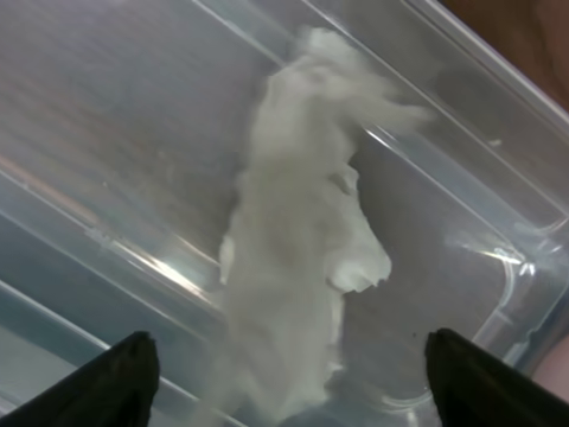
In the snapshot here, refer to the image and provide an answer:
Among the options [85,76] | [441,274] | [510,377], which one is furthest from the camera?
[441,274]

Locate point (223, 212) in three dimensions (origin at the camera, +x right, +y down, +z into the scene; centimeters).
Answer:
(-3.0, 0.0, 19.1)

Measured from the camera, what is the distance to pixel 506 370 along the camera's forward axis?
6.8 centimetres

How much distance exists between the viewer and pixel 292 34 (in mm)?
183

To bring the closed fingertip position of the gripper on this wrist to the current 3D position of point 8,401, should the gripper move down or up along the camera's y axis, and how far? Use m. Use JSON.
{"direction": "down", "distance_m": 0.062}

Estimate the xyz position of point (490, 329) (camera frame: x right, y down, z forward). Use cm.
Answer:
(11.0, 6.2, 20.4)

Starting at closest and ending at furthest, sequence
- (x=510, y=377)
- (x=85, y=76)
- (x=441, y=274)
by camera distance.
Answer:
1. (x=510, y=377)
2. (x=85, y=76)
3. (x=441, y=274)

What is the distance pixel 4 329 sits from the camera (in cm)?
19.1

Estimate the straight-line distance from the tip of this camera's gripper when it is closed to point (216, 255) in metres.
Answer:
0.10

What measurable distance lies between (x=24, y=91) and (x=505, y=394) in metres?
0.21

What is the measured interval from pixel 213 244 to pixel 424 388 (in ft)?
0.44

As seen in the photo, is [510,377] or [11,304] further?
[11,304]

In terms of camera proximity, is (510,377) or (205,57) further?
(205,57)

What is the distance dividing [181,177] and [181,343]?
0.08 m

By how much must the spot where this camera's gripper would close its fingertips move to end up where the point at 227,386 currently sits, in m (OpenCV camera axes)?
(-0.030, 0.056, 0.104)

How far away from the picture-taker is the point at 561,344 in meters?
0.21

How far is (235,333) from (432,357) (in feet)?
0.39

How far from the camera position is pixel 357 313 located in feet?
0.66

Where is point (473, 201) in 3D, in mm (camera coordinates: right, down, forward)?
(97, -6, 197)

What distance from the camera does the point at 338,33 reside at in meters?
0.19

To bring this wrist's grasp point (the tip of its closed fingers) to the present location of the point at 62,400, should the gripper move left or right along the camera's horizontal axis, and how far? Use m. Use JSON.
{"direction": "left", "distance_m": 0.037}

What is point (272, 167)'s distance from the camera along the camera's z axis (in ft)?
0.61

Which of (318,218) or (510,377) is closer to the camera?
(510,377)

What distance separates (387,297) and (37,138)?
188 millimetres

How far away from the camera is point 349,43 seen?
187 millimetres

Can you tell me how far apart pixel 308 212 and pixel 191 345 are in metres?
0.09

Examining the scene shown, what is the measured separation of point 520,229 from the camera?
20.0 centimetres
